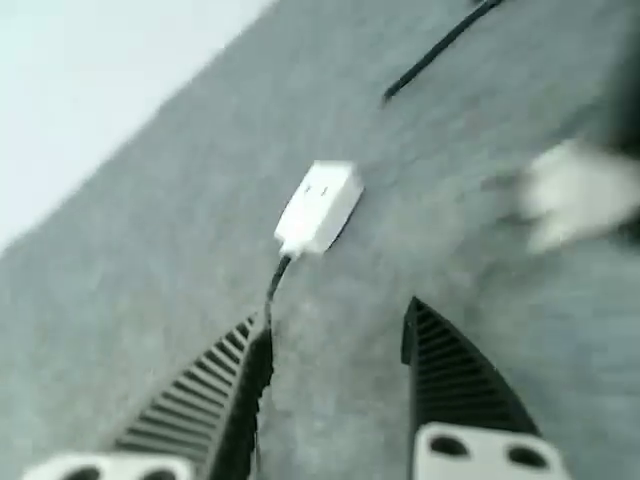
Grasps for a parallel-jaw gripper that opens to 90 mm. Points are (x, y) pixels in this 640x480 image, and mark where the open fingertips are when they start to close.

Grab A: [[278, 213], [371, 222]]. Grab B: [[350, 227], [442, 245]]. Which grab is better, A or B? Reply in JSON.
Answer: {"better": "A", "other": "misses"}

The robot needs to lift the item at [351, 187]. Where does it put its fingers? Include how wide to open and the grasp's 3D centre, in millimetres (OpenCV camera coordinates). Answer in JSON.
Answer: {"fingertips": [[264, 220], [391, 212]], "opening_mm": 80, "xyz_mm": [3, -14, 253]}

